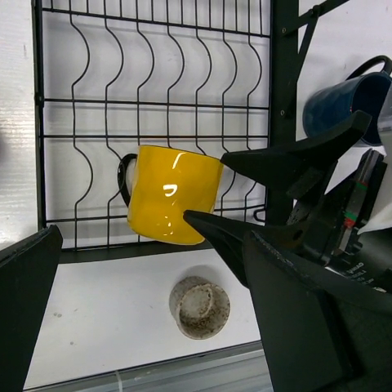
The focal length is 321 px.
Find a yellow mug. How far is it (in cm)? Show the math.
Pixel: (169, 195)
Edge pixels: (161, 241), (179, 149)
Size in the image = √((179 - 161)² + (241 - 149)²) = 94 px
Real size ≈ 8.4 cm
Depth = focal length · real size / size in the image = 321 · 8.4 / 94 = 28.7 cm
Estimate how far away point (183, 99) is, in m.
0.397
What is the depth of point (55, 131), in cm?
35.5
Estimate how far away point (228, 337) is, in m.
0.453
